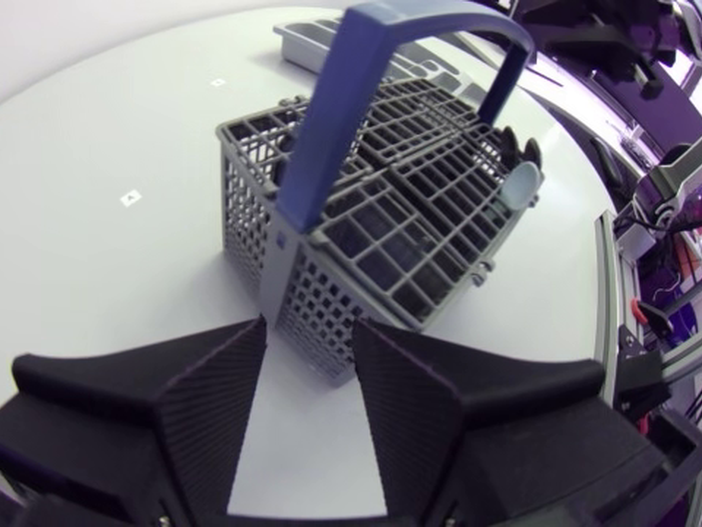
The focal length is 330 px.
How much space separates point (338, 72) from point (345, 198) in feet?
0.233

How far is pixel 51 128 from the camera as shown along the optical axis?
256 millimetres

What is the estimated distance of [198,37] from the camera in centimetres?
45.2

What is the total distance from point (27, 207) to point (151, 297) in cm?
18.0

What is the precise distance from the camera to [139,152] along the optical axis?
27.8cm

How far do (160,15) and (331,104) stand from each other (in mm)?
645

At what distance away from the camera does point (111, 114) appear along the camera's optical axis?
295 mm

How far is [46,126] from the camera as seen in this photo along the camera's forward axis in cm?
25.3

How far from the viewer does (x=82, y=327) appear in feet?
0.593

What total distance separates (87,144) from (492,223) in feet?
1.291

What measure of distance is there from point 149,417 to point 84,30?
0.643 metres

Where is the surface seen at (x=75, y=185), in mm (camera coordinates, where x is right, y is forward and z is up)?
(-266, 233, 72)

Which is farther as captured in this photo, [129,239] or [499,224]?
[129,239]

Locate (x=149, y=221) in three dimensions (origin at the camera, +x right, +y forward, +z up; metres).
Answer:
(-0.171, 0.244, 0.034)

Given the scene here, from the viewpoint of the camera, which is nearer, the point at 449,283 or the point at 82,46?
the point at 449,283

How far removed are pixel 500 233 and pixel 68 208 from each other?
13.77 inches

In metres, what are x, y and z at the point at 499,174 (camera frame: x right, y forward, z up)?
(0.107, 0.214, 0.060)

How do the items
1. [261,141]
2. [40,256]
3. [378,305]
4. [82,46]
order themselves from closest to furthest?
1. [378,305]
2. [261,141]
3. [40,256]
4. [82,46]

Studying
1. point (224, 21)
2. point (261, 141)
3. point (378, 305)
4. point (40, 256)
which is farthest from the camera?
point (224, 21)

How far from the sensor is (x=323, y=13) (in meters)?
0.688

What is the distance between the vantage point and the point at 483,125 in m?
0.239

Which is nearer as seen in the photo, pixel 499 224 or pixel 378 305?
pixel 378 305

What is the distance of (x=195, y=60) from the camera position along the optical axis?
0.402m
